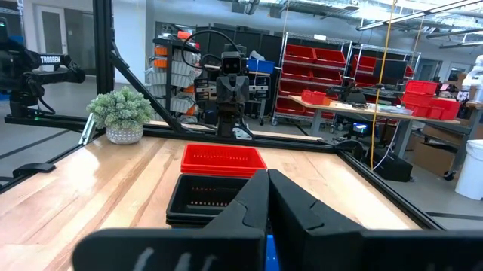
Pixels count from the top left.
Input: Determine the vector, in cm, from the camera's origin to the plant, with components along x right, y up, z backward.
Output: (-29.9, 6.8, -59.5)
